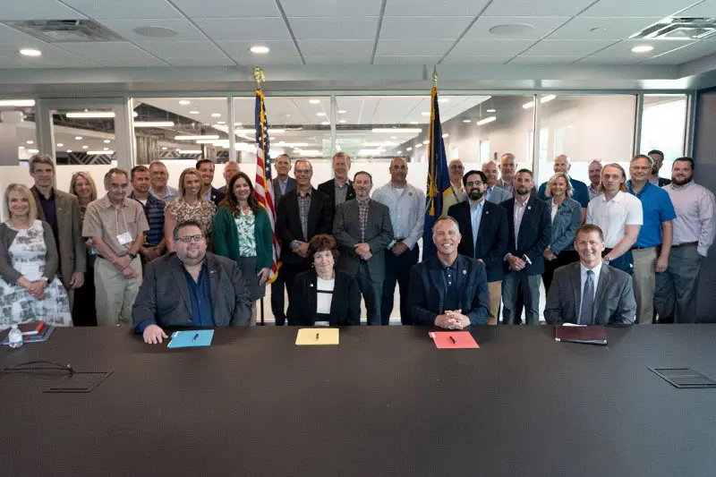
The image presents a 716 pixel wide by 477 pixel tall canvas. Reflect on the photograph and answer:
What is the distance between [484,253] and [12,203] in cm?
344

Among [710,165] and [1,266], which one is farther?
[710,165]

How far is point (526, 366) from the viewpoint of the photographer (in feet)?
6.24

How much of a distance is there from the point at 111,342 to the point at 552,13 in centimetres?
341

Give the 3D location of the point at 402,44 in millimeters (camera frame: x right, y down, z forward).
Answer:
(379, -1659, 4176)

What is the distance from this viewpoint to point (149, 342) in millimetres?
2244

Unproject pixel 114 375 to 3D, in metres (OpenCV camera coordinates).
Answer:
(-0.92, 0.52, 1.84)

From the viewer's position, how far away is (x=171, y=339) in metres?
2.27

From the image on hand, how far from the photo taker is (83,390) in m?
1.70

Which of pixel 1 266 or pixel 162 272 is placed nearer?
pixel 162 272

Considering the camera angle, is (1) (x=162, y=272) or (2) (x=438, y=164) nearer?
(1) (x=162, y=272)

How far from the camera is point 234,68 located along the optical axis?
5031 millimetres

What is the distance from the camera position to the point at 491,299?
3.99 m

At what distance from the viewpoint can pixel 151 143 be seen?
581 cm

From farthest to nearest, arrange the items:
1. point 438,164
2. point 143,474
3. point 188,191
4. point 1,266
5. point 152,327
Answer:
point 438,164, point 188,191, point 1,266, point 152,327, point 143,474

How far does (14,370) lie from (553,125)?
5.66 metres

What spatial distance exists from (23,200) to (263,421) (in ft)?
9.35

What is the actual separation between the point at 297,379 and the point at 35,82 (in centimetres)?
502

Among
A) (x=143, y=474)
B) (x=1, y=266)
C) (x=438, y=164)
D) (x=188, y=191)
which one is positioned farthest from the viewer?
(x=438, y=164)

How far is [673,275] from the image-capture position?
4387mm

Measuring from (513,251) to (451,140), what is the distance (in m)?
2.32

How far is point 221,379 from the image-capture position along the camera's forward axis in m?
1.79

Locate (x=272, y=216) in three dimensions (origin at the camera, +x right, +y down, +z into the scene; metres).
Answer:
(-0.77, -0.20, 4.41)
